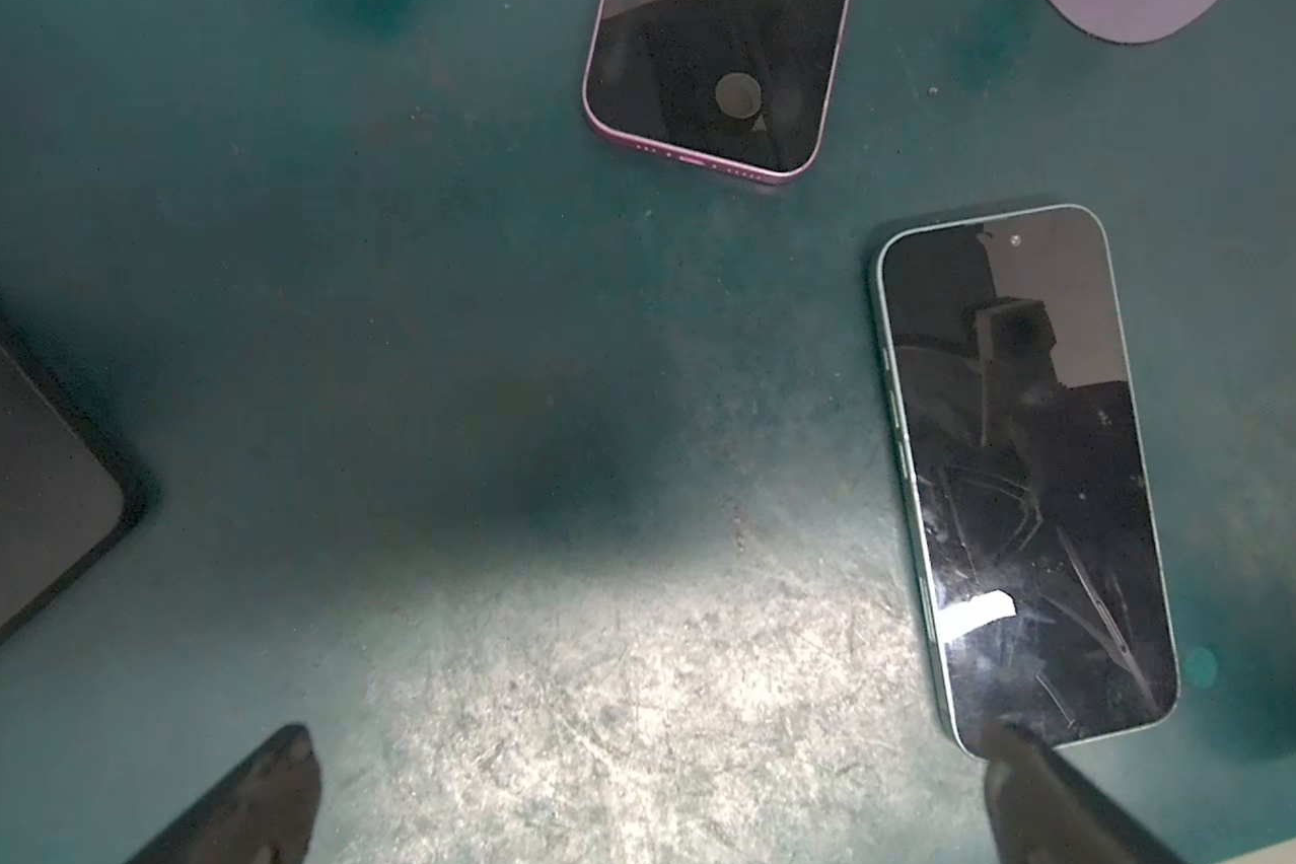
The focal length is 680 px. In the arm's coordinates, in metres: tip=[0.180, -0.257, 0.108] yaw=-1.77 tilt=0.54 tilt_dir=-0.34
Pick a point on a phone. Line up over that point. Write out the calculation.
Phone: at (723, 7)
Where the gripper would land: (609, 598)
Error right in the image ≈ 0.033 m
Error up in the image ≈ 0.162 m
Image right, in the arm's axes = (cos(yaw), sin(yaw)) = (cos(-1.77), sin(-1.77)) = (-0.198, -0.980)
Image up, in the arm's axes = (-sin(yaw), cos(yaw)) = (0.980, -0.198)
Move = error right × image right + error up × image up = 0.033 × (-0.198, -0.980) + 0.162 × (0.980, -0.198) = (0.152, -0.064) m
Goal = tip + move = (0.180, -0.257) + (0.152, -0.064) = (0.332, -0.321) m
Distance to move = √(0.152² + (-0.064)²) = 0.165 m
Already lined up (within 0.02 m)? 0.165 ≥ 0.02, so no
